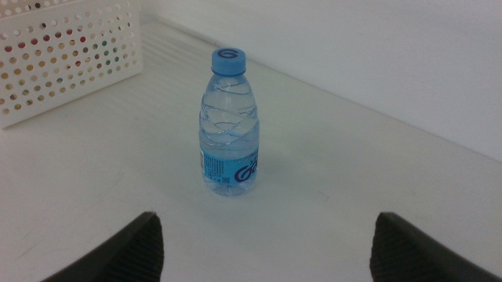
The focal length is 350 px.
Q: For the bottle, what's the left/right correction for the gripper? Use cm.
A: Left: 2.8 cm
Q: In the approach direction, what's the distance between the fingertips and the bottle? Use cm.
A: 22.8 cm
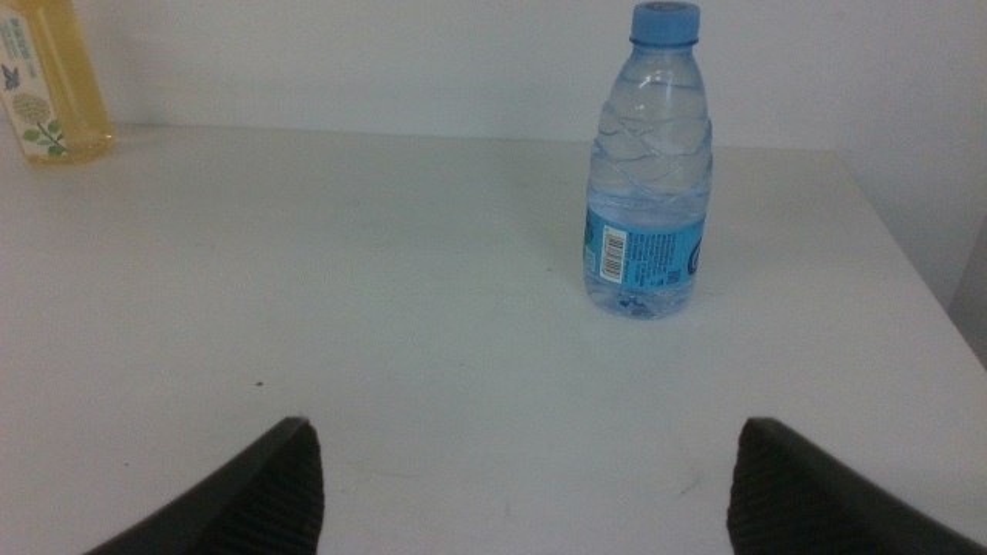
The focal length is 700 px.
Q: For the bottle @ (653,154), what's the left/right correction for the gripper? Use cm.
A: Right: 6.9 cm
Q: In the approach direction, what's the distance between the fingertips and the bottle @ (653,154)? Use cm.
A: 23.3 cm
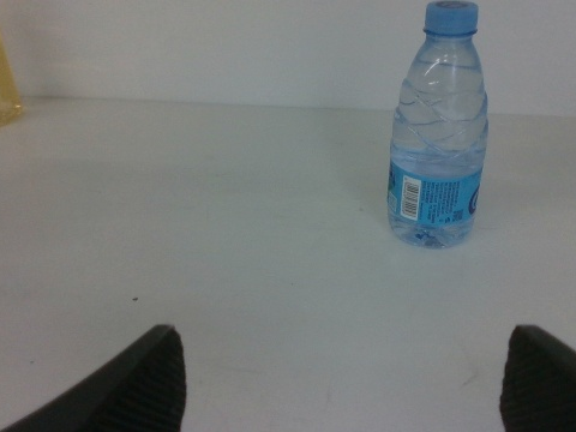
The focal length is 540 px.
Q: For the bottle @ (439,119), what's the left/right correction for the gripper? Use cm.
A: Right: 6.7 cm
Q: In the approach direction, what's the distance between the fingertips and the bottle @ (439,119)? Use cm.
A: 23.2 cm
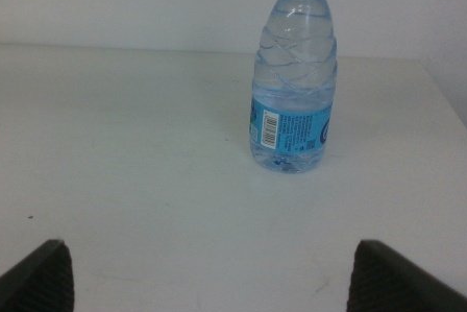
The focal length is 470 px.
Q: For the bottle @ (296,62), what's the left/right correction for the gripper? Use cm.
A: Right: 6.9 cm
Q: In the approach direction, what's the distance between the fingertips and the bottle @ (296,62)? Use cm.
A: 23.2 cm
